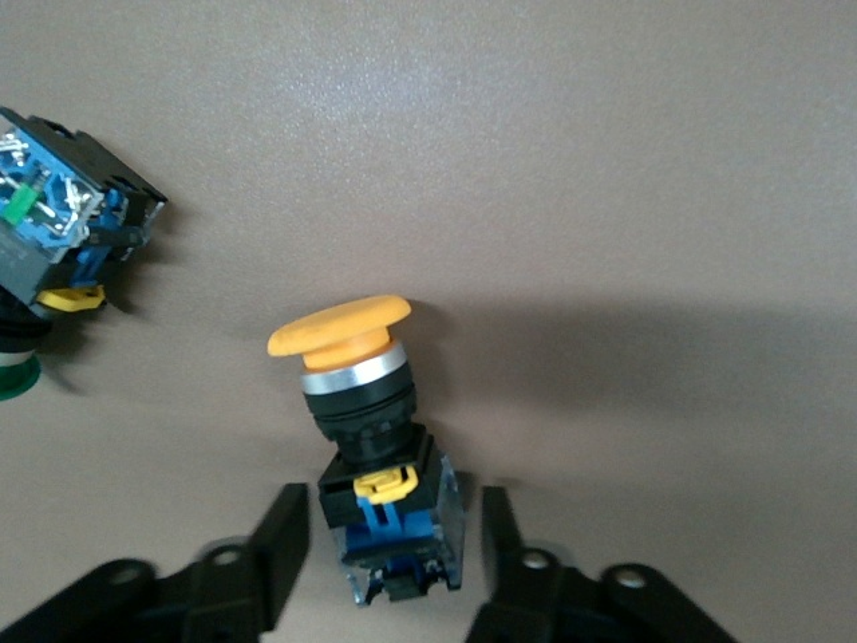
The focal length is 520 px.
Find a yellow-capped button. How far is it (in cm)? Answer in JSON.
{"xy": [335, 338], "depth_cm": 12.5}
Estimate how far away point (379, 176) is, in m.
0.148
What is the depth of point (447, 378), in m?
0.158
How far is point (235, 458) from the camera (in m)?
0.171
